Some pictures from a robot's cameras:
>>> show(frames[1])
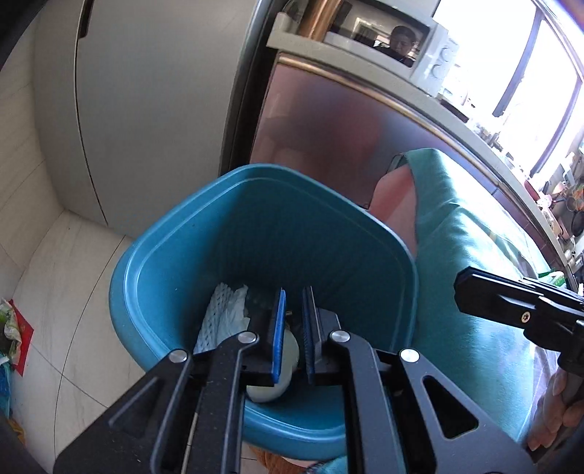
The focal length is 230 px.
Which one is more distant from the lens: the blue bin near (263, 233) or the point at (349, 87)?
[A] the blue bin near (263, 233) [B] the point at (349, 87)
B
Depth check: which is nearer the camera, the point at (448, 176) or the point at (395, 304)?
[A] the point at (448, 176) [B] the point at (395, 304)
B
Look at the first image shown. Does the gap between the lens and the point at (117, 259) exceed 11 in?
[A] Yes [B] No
A
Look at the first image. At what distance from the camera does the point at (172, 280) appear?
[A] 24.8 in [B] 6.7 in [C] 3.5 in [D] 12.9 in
B
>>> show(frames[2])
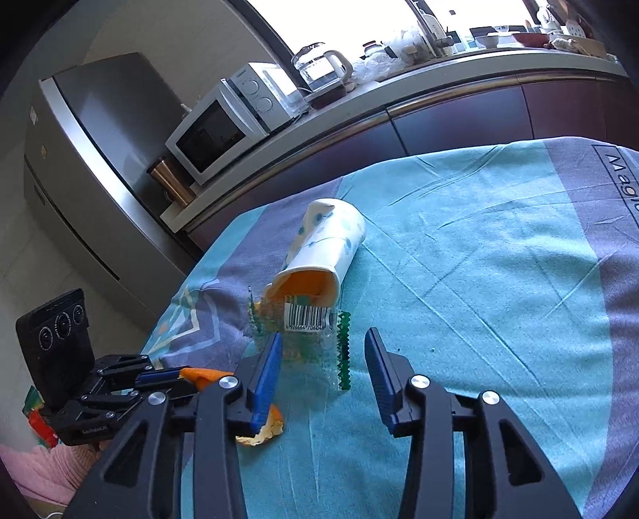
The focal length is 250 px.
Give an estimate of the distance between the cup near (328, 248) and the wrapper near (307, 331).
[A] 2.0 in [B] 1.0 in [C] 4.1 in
A
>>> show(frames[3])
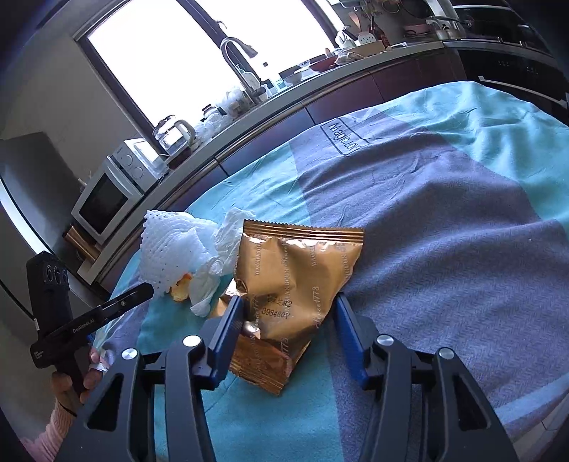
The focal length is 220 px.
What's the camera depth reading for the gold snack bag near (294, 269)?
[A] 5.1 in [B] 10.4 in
A
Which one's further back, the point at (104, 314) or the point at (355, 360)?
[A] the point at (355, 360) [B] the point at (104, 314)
B
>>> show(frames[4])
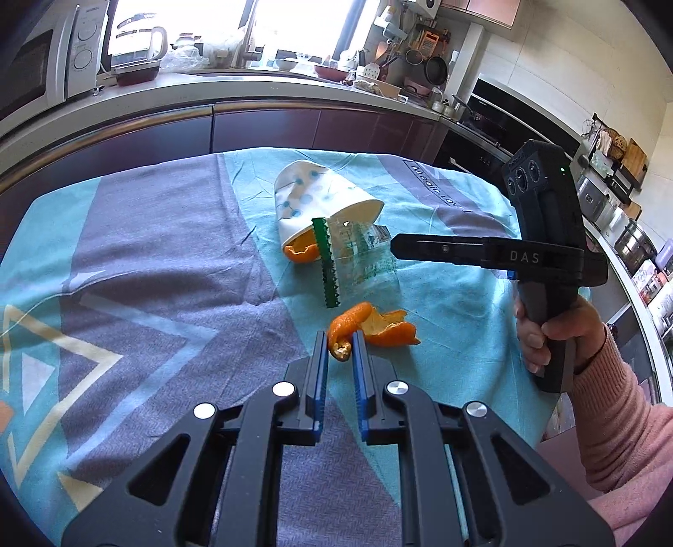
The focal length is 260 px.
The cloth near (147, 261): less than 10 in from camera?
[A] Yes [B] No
A
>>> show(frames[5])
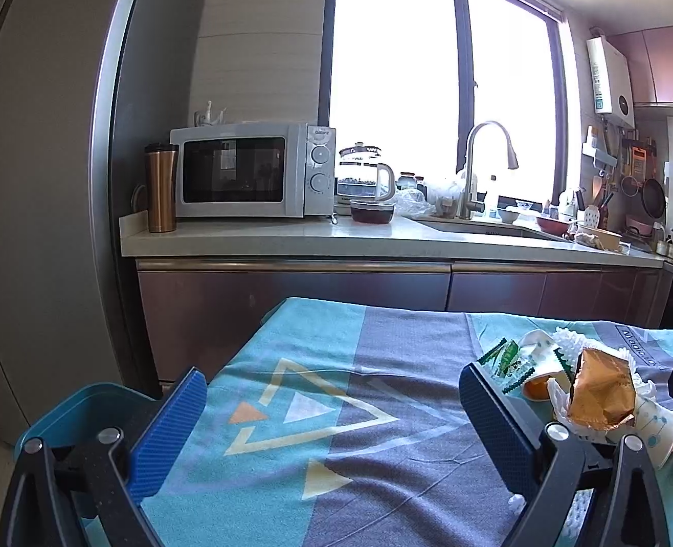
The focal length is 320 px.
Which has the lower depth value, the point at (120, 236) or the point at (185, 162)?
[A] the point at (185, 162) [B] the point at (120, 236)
B
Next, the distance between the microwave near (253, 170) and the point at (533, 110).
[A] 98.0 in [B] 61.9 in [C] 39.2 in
B
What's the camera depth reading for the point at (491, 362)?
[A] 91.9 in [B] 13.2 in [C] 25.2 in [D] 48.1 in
B
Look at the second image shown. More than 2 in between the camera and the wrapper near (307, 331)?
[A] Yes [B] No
A
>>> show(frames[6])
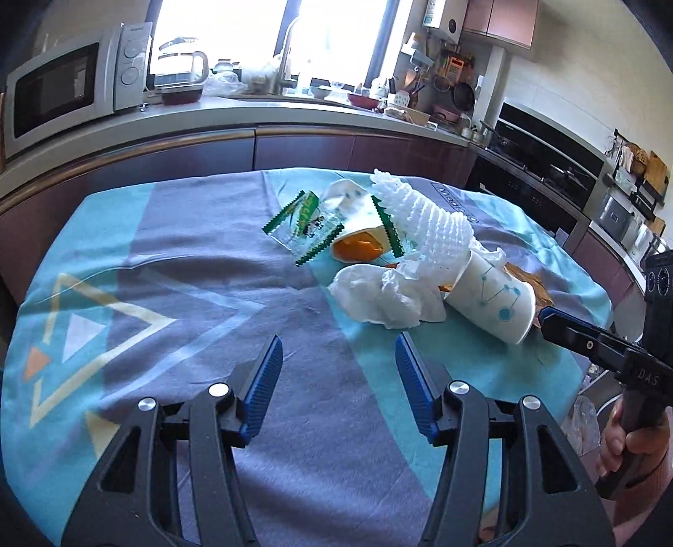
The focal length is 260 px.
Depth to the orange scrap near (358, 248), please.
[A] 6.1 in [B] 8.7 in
B
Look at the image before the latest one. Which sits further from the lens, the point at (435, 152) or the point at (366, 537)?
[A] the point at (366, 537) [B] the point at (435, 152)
B
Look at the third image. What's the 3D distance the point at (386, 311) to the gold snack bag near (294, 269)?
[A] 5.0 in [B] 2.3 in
B
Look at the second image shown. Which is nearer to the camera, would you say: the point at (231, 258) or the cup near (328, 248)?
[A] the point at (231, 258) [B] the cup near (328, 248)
B
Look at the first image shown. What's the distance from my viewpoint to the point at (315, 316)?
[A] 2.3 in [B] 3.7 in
B
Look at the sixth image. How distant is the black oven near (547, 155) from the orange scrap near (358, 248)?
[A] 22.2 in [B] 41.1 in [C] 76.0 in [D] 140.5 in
C
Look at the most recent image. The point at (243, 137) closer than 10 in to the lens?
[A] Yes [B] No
B
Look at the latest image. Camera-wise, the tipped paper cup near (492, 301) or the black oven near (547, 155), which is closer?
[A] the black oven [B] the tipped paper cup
B
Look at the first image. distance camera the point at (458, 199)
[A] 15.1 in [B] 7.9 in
B
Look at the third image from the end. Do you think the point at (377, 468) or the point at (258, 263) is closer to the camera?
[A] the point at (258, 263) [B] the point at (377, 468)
B
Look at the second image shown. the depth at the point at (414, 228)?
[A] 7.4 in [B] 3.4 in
A
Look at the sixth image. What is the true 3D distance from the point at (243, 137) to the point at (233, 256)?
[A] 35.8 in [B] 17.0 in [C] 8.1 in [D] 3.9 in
B
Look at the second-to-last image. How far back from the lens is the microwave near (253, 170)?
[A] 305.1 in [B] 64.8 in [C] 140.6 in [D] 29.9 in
D
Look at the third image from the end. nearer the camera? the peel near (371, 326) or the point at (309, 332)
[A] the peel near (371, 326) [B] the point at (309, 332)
A
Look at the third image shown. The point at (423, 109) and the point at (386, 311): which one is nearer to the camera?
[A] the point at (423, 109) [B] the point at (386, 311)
B
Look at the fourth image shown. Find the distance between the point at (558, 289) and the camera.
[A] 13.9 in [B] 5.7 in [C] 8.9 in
B
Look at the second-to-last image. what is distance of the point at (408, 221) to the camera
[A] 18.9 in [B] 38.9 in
B
